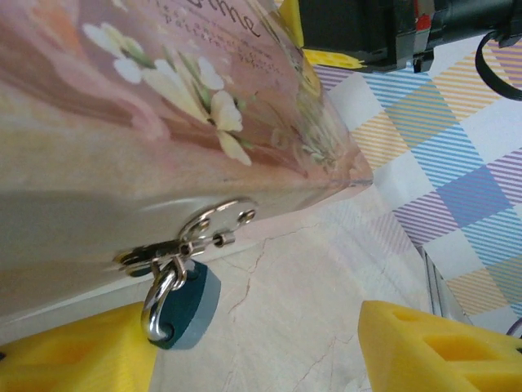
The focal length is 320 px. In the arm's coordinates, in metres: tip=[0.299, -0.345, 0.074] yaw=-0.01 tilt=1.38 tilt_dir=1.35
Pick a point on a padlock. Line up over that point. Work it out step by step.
Padlock: at (194, 304)
Going straight down, the gripper lands at: (150, 367)
Gap right in the image ≈ -0.022 m (as if seen from straight overhead; perspective puts the point's pixel right of the landing spot)
Gap up in the image ≈ -0.004 m
Image right, in the arm's axes = (cos(yaw), sin(yaw)) = (cos(-0.01), sin(-0.01)) = (1.000, -0.010)
Image up, in the arm's axes = (-sin(yaw), cos(yaw)) = (0.010, 1.000)
Move = gap right × image right + gap up × image up = -0.022 × (1.000, -0.010) + (-0.004) × (0.010, 1.000) = (-0.022, -0.004) m
Target = tip + move = (0.299, -0.345) + (-0.022, -0.004) = (0.277, -0.349) m
Distance to move = √((-0.022)² + (-0.004)²) = 0.022 m
Lined up to begin with (within 0.02 m)? 0.022 ≥ 0.02, so no
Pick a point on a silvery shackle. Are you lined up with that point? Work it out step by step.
Silvery shackle: at (157, 306)
Going straight down, the gripper lands at: (150, 367)
Gap right in the image ≈ -0.029 m (as if seen from straight overhead; perspective puts the point's pixel right of the landing spot)
Gap up in the image ≈ -0.005 m (as if seen from straight overhead; perspective puts the point's pixel above the landing spot)
Image right, in the arm's axes = (cos(yaw), sin(yaw)) = (cos(-0.01), sin(-0.01)) = (1.000, -0.010)
Image up, in the arm's axes = (-sin(yaw), cos(yaw)) = (0.010, 1.000)
Move = gap right × image right + gap up × image up = -0.029 × (1.000, -0.010) + (-0.005) × (0.010, 1.000) = (-0.029, -0.005) m
Target = tip + move = (0.299, -0.345) + (-0.029, -0.005) = (0.270, -0.350) m
Distance to move = √((-0.029)² + (-0.005)²) = 0.029 m
Lined up (within 0.02 m)? 0.029 ≥ 0.02, so no
